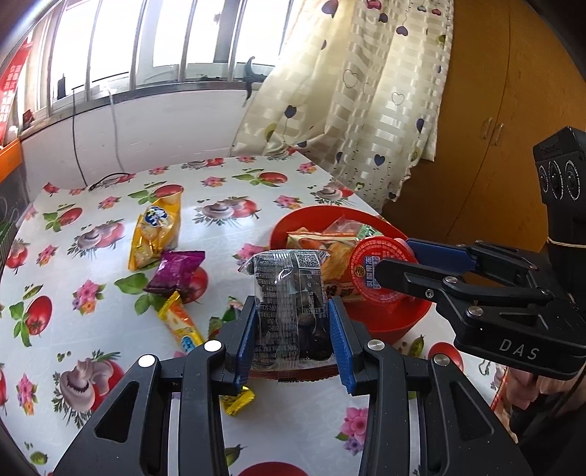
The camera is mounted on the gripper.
<question>How much is the distance from the orange-yellow stick packet @ column 180, row 322 to the yellow bag @ column 156, row 231? Use cm. Format: JSON</question>
<answer>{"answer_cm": 12.7}</answer>
<question>Can you measure the purple packet @ column 176, row 269 to the surface at column 294, row 107? Use cm. Format: JSON</question>
<answer>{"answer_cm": 61.7}</answer>
<question>Could you estimate how far the yellow bag @ column 156, row 231 is from the camera? Use cm. Format: JSON</question>
<answer>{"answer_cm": 24.8}</answer>
<question>Seen from the camera, which is farther off, the orange-yellow stick packet @ column 180, row 322 or the purple packet @ column 176, row 269? Format: JSON</question>
<answer>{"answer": "purple packet"}</answer>
<question>Does the surface at column 200, row 248 appear deeper in the image than the surface at column 294, row 107? Format: JSON</question>
<answer>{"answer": false}</answer>
